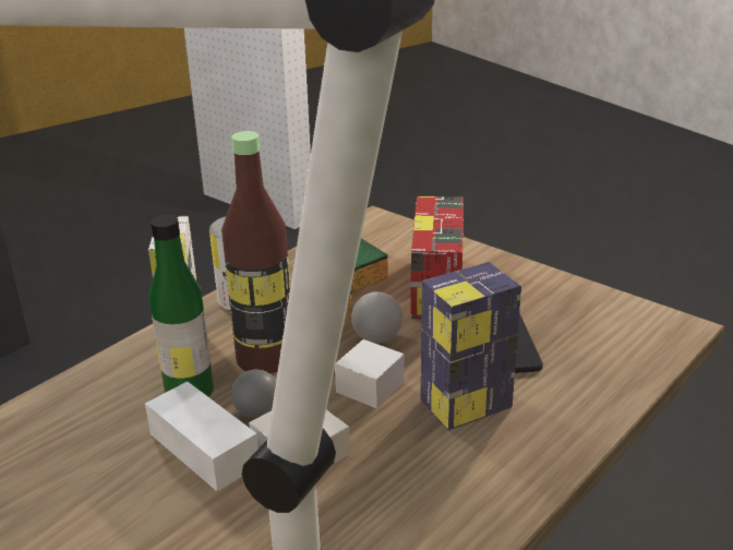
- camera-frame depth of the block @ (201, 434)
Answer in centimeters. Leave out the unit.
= 95
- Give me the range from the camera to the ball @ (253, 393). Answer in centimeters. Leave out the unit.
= 101
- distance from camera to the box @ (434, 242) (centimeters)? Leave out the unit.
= 119
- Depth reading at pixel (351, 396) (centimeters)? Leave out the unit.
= 107
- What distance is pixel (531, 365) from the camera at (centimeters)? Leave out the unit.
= 111
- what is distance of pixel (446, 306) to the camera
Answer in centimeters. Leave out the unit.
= 95
